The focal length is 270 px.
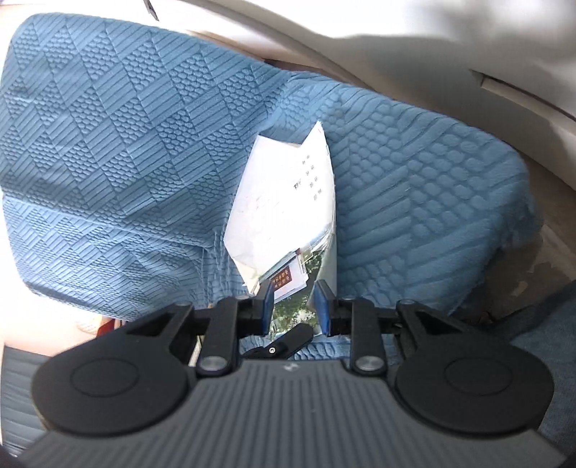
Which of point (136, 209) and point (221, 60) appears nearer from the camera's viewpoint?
point (221, 60)

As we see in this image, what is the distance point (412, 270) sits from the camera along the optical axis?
6.15 inches

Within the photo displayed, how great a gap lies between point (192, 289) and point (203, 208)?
215mm

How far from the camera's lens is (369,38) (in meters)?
0.257

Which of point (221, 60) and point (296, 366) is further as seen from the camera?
point (221, 60)

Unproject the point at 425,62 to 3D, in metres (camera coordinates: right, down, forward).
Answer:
(0.154, -0.191, 0.240)

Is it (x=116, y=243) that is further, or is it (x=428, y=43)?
(x=116, y=243)

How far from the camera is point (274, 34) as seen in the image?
39.0cm

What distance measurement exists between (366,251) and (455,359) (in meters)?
0.140

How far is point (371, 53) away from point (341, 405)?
39.5cm

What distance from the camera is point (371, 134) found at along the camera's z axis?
197 mm

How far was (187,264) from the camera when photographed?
1.671 ft

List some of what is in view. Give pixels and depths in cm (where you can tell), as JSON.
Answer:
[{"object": "blue cover", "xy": [126, 143], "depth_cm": 32.4}, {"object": "booklet", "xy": [288, 201]}]

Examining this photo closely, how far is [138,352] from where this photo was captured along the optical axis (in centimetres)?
5.5

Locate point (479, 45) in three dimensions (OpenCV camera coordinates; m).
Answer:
(0.149, -0.145, 0.136)

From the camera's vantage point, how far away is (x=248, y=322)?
89mm

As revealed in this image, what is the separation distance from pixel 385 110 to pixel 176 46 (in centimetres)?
28.5

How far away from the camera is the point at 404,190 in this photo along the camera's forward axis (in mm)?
168
